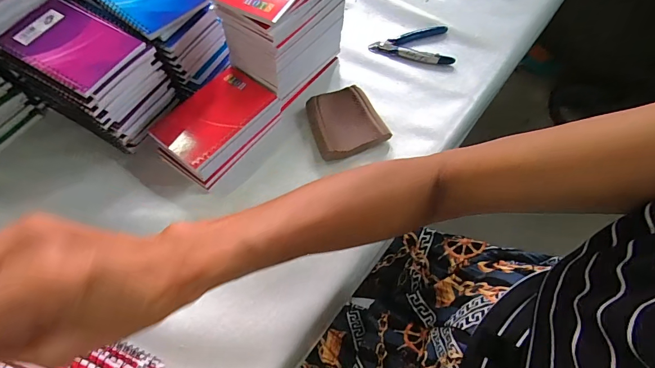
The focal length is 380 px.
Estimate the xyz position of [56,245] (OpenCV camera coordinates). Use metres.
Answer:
(-0.108, 0.024, 0.150)

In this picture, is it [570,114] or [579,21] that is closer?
[579,21]

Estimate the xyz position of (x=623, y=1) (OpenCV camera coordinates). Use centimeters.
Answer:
(105.2, -64.8, 133.7)

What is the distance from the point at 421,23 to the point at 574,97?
1470 millimetres

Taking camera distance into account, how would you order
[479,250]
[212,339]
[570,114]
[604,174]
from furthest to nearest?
[570,114] → [479,250] → [212,339] → [604,174]

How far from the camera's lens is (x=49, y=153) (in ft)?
1.44

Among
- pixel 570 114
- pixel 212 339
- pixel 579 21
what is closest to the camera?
pixel 212 339

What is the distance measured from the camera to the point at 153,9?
16.08 inches

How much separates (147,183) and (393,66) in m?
0.36

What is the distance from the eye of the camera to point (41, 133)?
1.497 feet

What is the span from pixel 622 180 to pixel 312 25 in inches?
13.30

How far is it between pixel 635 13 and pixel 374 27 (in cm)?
138.6

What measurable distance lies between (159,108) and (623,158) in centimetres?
45.2

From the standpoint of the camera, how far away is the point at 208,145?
42.8 centimetres

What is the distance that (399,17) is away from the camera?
0.58 m

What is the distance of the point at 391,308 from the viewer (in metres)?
0.56

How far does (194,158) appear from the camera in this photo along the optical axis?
426mm

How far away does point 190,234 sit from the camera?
0.22m

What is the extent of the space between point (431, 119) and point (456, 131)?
35 mm

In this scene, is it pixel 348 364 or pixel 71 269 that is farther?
pixel 348 364

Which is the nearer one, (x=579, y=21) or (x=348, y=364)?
(x=348, y=364)

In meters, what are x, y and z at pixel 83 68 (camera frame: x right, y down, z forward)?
(-0.239, -0.113, 0.369)

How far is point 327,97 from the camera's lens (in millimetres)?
482
